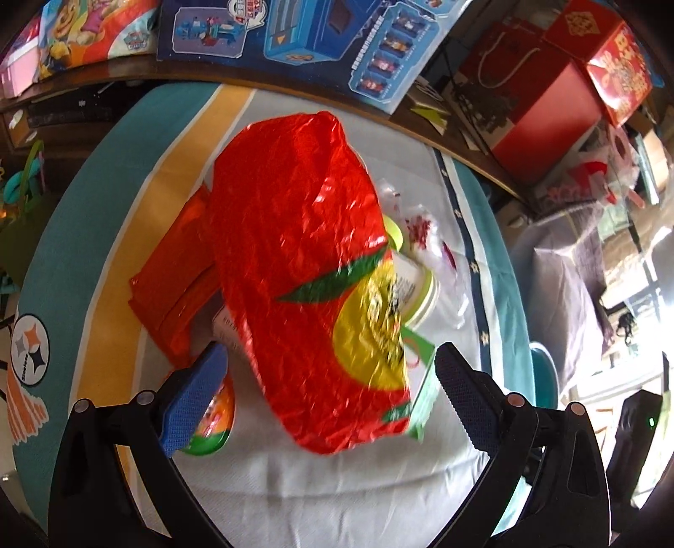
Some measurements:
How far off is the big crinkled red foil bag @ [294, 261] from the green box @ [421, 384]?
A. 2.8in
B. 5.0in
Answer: B.
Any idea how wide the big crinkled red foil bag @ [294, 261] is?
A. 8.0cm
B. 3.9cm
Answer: A.
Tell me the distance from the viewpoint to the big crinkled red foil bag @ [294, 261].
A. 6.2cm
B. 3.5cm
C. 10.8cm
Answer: C.
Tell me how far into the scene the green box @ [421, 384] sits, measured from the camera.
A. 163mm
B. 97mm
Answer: A.
